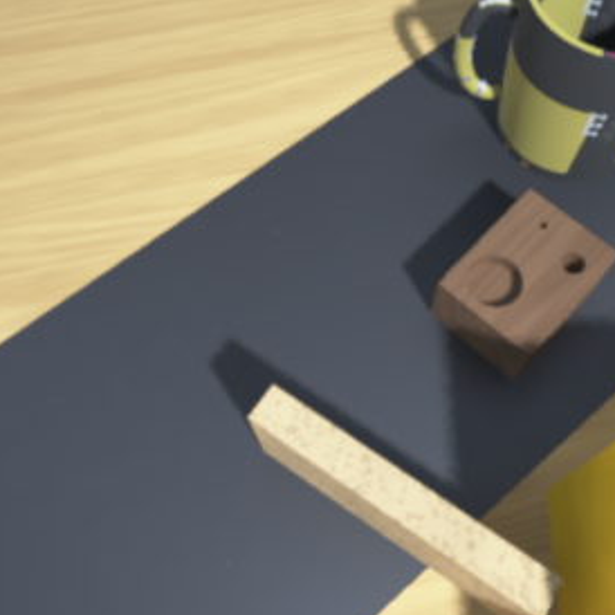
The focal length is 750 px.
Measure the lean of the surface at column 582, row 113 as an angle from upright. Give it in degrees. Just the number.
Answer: 3
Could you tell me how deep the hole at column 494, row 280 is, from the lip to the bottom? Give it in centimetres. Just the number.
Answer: 1.0
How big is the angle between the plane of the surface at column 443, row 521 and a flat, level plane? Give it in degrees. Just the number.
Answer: 0
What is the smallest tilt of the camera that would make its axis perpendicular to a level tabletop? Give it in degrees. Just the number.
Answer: 23
